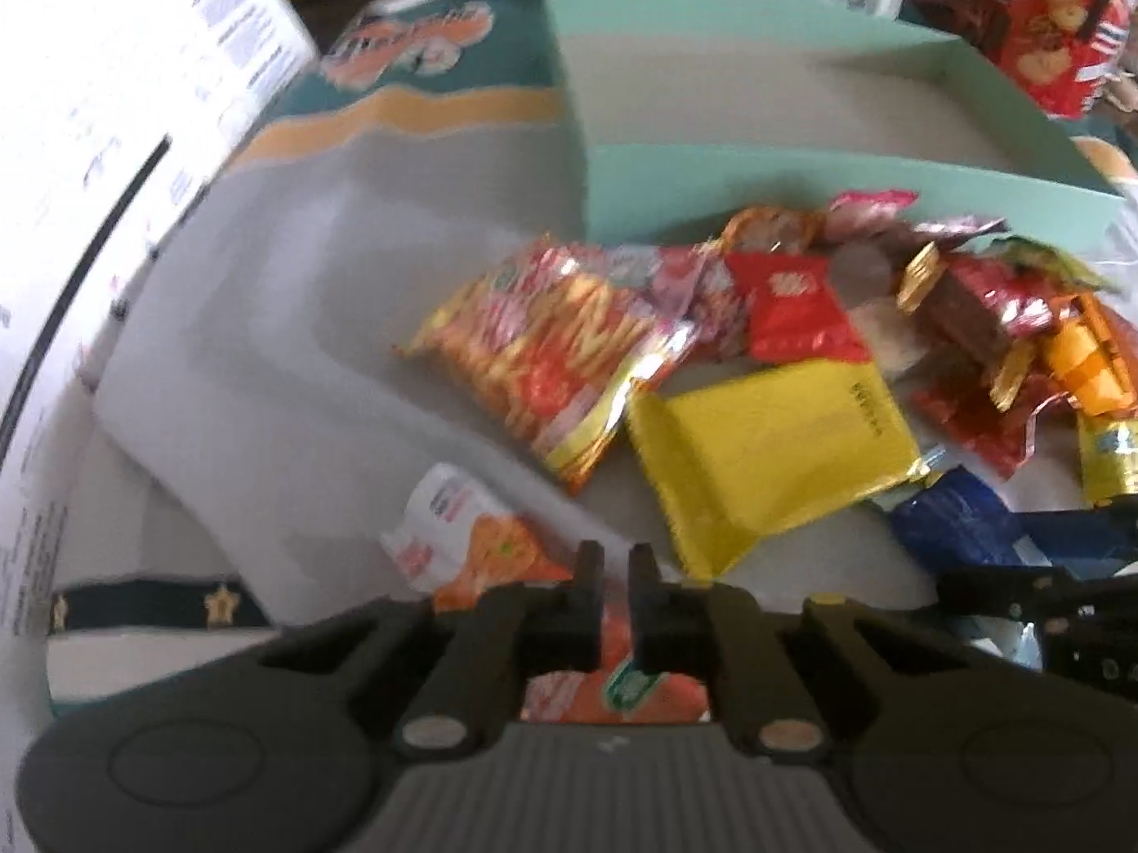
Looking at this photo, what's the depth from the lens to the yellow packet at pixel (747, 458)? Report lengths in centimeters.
21.3 cm
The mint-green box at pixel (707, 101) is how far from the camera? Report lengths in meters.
0.381 m
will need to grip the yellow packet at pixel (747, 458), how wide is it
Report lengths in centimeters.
5.8 cm
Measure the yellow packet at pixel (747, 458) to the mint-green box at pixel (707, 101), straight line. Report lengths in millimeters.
286 mm
